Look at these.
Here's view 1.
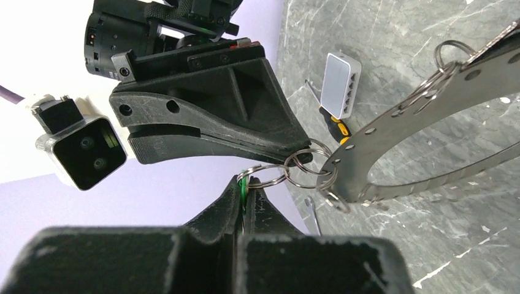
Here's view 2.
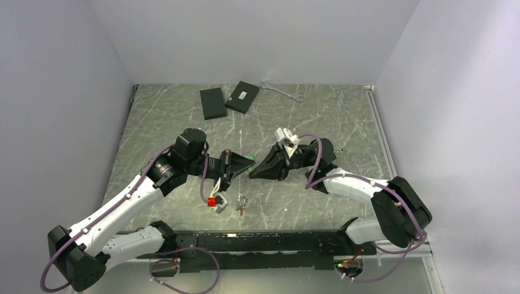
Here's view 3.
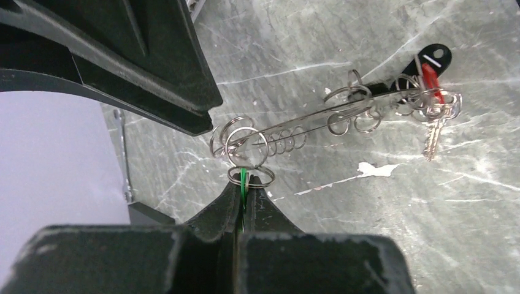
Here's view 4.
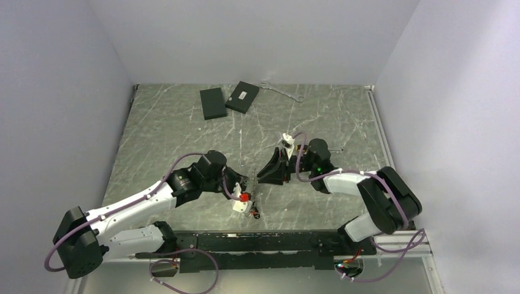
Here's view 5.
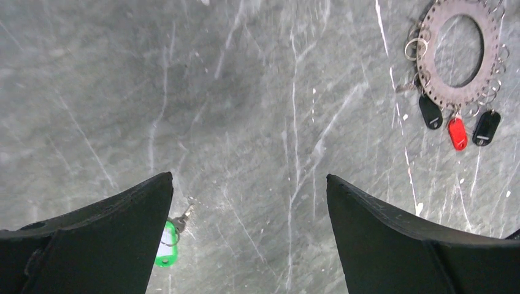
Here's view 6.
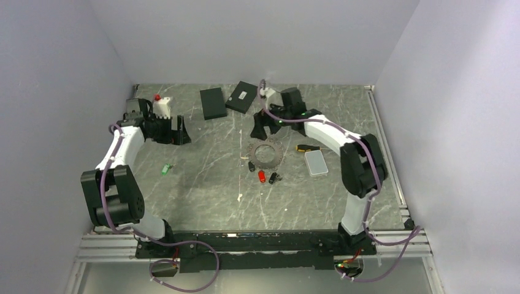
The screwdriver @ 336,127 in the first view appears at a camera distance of 49 centimeters.
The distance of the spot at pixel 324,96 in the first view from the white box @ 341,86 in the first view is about 6 centimeters.
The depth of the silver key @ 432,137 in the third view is 20 centimeters.
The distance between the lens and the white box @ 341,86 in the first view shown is 45 centimeters.
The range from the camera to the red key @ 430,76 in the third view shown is 19 centimeters.
